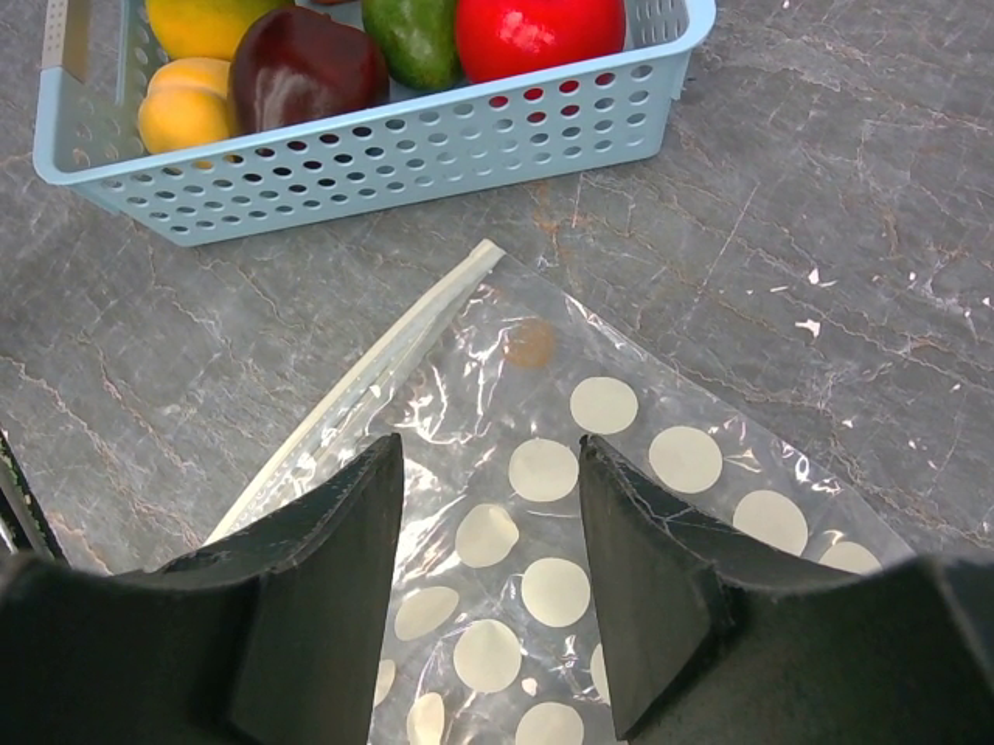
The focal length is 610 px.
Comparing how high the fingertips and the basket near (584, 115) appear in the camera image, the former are lower.
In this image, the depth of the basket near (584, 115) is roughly 265 millimeters.
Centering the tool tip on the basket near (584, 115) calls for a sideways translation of 41 millimeters to the right.
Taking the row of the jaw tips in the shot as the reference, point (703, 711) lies below it.
